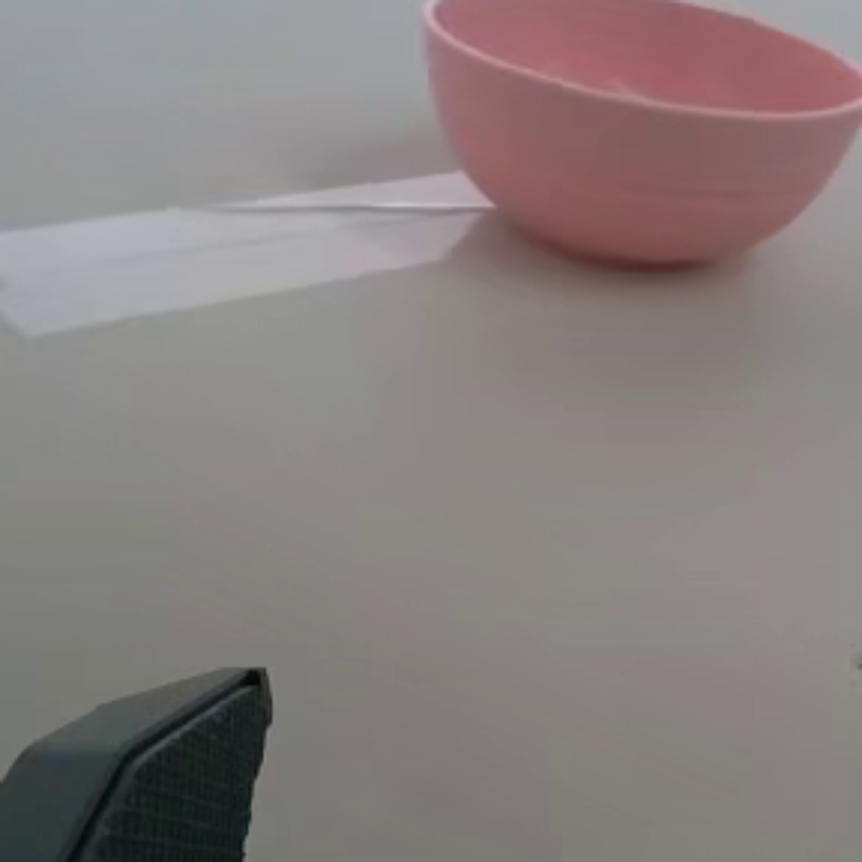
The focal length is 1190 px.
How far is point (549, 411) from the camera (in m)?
0.284
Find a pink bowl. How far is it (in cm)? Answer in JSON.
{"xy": [639, 130], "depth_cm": 30.2}
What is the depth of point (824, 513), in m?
0.264
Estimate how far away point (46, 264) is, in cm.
31.2
